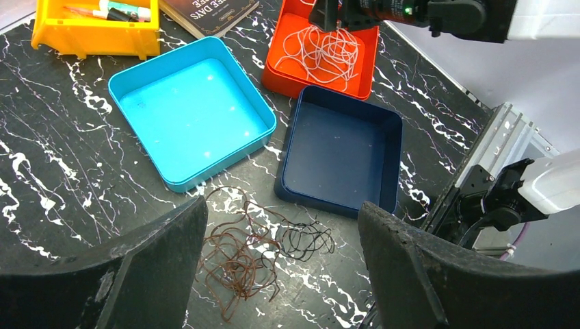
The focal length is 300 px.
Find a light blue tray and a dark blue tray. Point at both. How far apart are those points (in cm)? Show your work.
Light blue tray: at (196, 111), depth ≈ 47.9 cm
Dark blue tray: at (341, 152), depth ≈ 51.7 cm
Difference in the image plane ≈ 25.1 cm
Depth difference = 51.7 − 47.9 = 3.8 cm
Straight-line distance = √(difference in the image plane² + depth difference²) = √(25.1² + 3.8²) = 25.4 cm
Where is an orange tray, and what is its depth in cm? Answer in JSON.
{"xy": [284, 79], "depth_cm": 48.2}
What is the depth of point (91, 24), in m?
0.402
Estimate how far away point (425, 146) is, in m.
0.568
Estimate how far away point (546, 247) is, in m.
0.564
